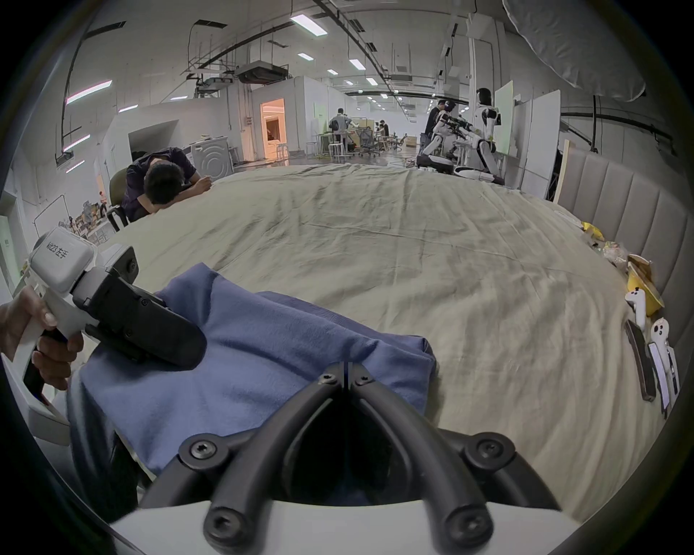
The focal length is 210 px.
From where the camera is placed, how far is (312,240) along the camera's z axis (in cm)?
28.7

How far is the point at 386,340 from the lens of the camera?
12.9cm

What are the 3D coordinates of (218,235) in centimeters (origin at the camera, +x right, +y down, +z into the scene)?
(-23.0, -7.6, 31.7)

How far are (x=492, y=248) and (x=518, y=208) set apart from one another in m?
0.41

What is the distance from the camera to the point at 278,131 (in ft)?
18.64

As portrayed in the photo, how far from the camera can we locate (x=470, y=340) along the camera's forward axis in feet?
0.50

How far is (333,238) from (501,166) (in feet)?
14.12

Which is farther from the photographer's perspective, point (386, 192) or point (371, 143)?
point (371, 143)

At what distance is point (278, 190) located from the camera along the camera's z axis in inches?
21.07

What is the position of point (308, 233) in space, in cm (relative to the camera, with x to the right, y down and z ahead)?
(-5.9, -6.7, 30.4)

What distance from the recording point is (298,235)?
30.0 cm

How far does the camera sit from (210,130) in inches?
184.60

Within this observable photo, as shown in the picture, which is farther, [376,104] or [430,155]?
[376,104]

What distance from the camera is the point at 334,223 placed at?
332 millimetres

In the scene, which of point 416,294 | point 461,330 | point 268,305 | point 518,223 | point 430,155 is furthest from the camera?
point 430,155

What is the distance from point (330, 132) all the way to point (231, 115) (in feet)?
11.76

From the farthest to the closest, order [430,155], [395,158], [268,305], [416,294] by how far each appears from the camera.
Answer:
[395,158] → [430,155] → [416,294] → [268,305]

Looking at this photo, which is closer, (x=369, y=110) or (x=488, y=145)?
(x=488, y=145)

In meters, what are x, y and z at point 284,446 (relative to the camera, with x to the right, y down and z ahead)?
(-0.019, 0.052, 0.047)

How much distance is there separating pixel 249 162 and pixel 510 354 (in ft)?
25.63

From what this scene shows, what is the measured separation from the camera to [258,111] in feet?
16.72

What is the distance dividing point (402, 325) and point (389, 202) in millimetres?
323

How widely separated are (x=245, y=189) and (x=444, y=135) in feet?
12.22
